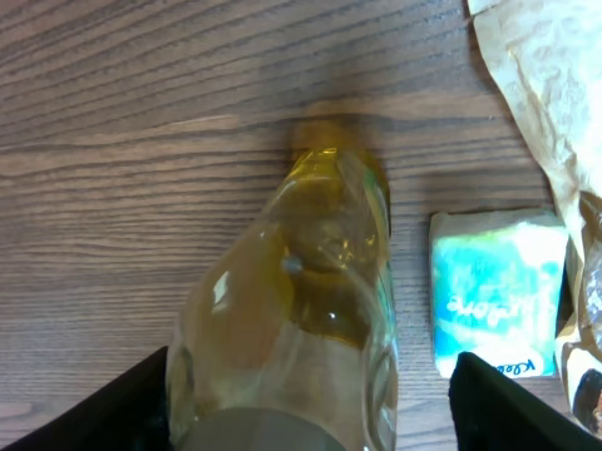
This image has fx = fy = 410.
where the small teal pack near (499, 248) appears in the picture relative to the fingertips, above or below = above
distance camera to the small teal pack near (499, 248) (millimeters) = 158
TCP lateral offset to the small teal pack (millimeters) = 71 to the right
